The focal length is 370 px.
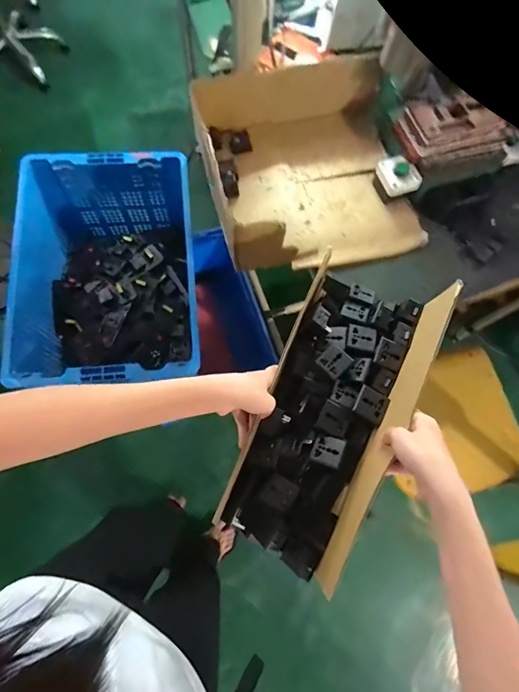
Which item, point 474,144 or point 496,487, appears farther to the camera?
point 496,487

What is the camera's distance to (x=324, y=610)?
1170 mm

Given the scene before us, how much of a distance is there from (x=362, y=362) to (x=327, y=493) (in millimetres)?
184

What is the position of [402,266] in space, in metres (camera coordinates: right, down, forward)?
(0.295, -0.163, 0.761)

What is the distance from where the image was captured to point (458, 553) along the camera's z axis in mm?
302

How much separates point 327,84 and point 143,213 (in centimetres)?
59.7

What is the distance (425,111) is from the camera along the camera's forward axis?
67.7cm

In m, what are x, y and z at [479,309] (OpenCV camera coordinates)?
(0.765, -0.126, 1.286)

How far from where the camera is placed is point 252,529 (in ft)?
1.587

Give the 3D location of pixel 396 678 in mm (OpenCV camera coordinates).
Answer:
(406, 983, 1093)

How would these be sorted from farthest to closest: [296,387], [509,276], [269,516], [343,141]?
[343,141], [509,276], [296,387], [269,516]

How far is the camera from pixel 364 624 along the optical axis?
1.148m

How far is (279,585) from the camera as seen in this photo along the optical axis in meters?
1.208

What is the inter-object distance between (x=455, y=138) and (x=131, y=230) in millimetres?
886

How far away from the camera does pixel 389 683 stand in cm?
109.5

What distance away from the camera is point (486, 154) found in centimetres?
73.8

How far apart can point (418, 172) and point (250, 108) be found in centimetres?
37.1

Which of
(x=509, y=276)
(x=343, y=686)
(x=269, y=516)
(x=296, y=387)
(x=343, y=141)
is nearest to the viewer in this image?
(x=269, y=516)

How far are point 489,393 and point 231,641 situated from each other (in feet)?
3.596

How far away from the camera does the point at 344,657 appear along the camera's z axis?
113.4cm

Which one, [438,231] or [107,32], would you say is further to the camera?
[107,32]

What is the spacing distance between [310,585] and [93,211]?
52.05 inches

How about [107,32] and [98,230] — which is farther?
[107,32]
